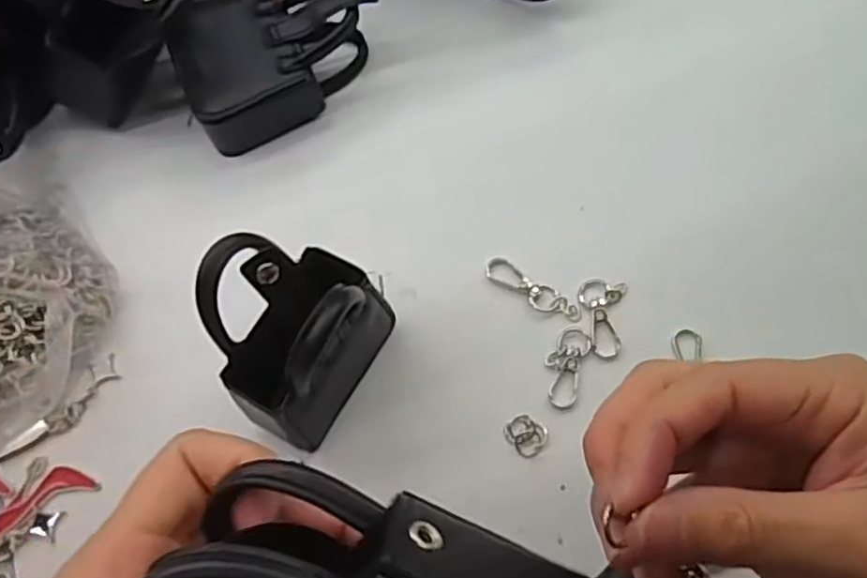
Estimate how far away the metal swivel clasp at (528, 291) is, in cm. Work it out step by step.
Edges: (486, 264), (577, 320)
Actual size ≈ 5.2 cm
Apparent size = √((577 - 486)² + (320 - 264)²) = 107 px
Focal length ≈ 690 px
Depth = focal length × actual size / apparent size = 690 × 5.2 / 107 = 33.5 cm
